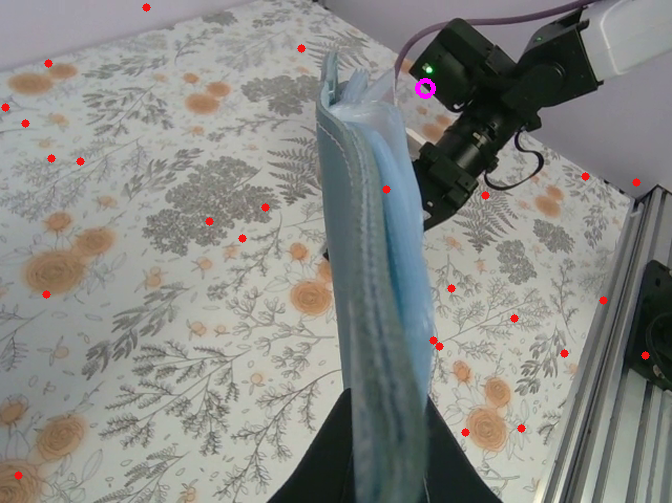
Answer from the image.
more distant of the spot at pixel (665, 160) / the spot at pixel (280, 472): The spot at pixel (665, 160)
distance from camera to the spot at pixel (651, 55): 34.1 cm
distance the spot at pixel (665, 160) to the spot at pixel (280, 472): 75.0 cm
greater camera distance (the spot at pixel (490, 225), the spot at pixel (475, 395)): The spot at pixel (490, 225)
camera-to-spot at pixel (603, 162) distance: 75.2 cm
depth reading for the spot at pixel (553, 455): 39.8 cm
